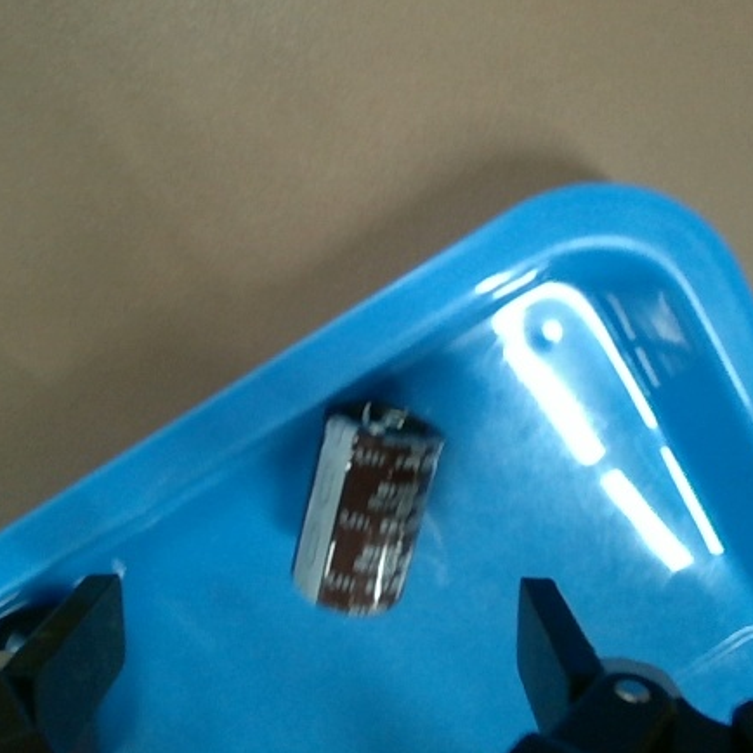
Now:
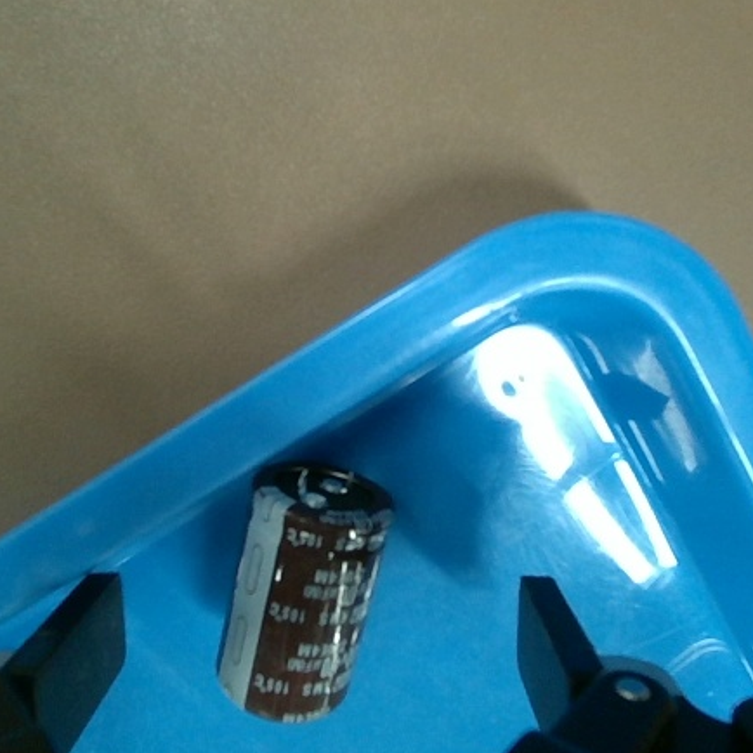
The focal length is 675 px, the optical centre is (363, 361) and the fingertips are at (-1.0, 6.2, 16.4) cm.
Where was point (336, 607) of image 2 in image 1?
[395, 517]
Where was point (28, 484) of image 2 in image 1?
[130, 422]
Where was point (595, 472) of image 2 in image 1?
[629, 434]
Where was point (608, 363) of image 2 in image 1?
[630, 320]
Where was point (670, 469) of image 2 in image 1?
[698, 440]
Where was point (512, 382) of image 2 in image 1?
[546, 337]
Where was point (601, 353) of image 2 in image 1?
[623, 310]
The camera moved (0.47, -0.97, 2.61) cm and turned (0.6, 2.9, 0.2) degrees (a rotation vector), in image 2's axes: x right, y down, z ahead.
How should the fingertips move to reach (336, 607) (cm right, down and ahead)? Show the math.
Same point in image 1: (395, 517)
Lens distortion: small
Without the rotation = (395, 517) rotated by (-0.6, -2.9, -0.2) degrees = (361, 524)
Shift in y = 524 - 607 = -83 px
Pixels from centre = 524 - 361 = 163 px
Depth = (focal length * move down - pixels from centre * move ahead) / shift = (675 * (-0.97) - 163 * 2.61) / (-83) = (-654.75 - 425.43) / (-83) = -1080.18 / (-83) = 13.0 cm
Right of the camera = (x - centre x) * depth / focal length = (336 - 363) * 13.0 / 675 = -0.5 cm
Down from the camera = (y - centre y) * depth / focal length = (607 - 361) * 13.0 / 675 = 4.7 cm
From the fingertips = (right, down, depth) - fingertips = (-0.5, 4.7, 13.0) - (-1.0, 6.2, 16.4) = (0.5, -1.5, -3.4) cm
Is that point where the fingertips would close? maybe
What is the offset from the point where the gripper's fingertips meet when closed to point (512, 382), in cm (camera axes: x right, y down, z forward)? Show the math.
Same point in image 1: (546, 337)
Lens distortion: small
Without the rotation = (546, 337) rotated by (-0.6, -2.9, -0.2) degrees = (510, 344)
Shift in y = 344 - 382 = -38 px
Pixels from centre = 344 - 361 = -17 px
Depth = (focal length * move down - pixels from centre * move ahead) / shift = (675 * (-0.97) - (-17) * 2.61) / (-38) = (-654.75 - (-44.37)) / (-38) = -610.38 / (-38) = 16.1 cm
Right of the camera = (x - centre x) * depth / focal length = (512 - 363) * 16.1 / 675 = 3.6 cm
Down from the camera = (y - centre y) * depth / focal length = (382 - 361) * 16.1 / 675 = 0.5 cm
From the fingertips = (right, down, depth) - fingertips = (3.6, 0.5, 16.1) - (-1.0, 6.2, 16.4) = (4.6, -5.7, -0.3) cm
Is that point where the fingertips would close? no
